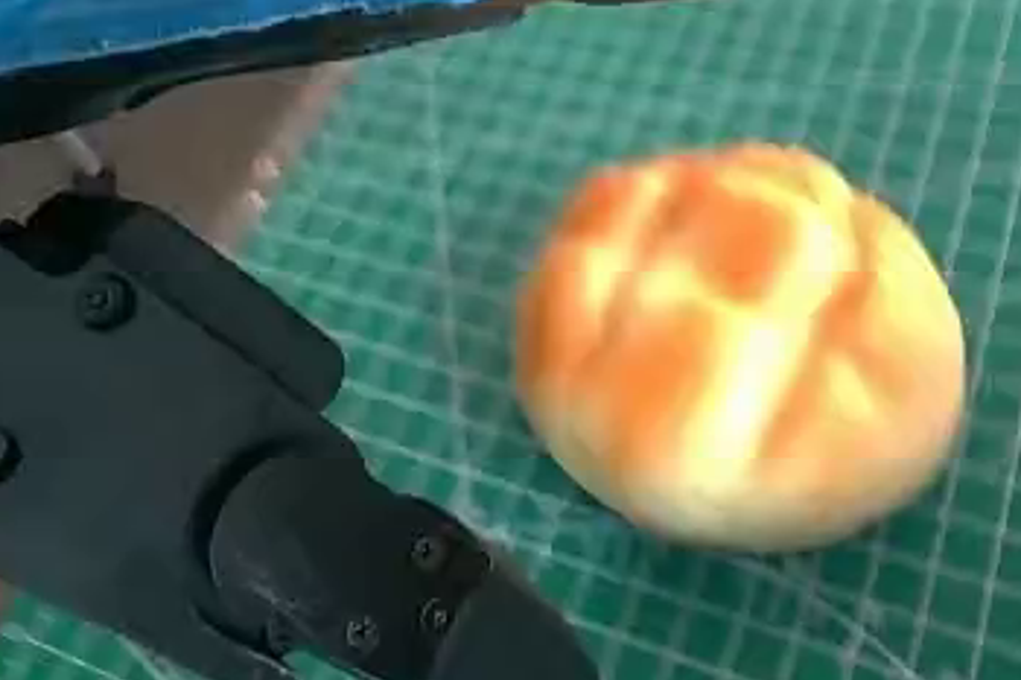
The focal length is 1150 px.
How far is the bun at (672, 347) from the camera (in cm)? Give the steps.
True span ≈ 7.4 cm
Edge pixels: (514, 347), (964, 347)
Span in pixels = 964 − 514 = 450 px
Depth = focal length × true span ÷ span in pixels = 1150 × 7.4 ÷ 450 = 18.9 cm
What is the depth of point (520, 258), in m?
0.257
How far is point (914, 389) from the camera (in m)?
0.176
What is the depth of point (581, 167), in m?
0.270
